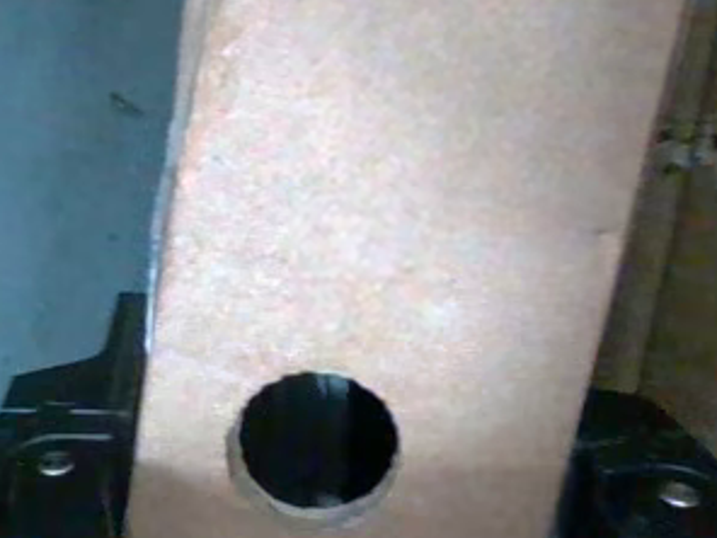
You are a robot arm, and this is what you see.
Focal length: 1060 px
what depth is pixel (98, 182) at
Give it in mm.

247mm

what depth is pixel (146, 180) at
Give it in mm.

250mm

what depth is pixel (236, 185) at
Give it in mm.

117mm

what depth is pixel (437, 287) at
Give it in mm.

121mm

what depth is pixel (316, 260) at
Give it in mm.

119mm

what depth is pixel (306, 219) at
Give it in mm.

118mm

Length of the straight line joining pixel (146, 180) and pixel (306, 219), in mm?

139mm

